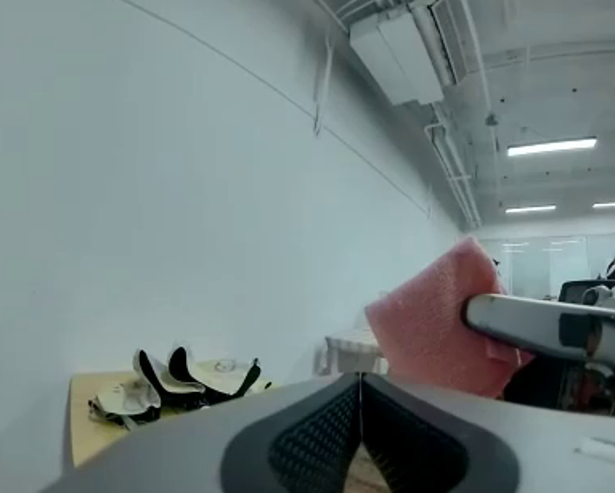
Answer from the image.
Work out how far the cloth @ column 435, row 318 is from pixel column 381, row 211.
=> approx 6.9 feet
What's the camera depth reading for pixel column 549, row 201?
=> Roughly 12.8 feet from the viewpoint.
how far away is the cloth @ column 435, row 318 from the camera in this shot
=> It's 0.5 feet away.
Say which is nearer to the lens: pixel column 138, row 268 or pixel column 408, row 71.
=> I'd say pixel column 138, row 268.
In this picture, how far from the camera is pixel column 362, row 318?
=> Pixel column 362, row 318 sits about 5.8 feet away.
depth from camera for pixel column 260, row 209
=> About 3.9 feet from the camera.
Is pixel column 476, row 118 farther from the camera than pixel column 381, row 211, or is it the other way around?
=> Pixel column 476, row 118, I'd say.
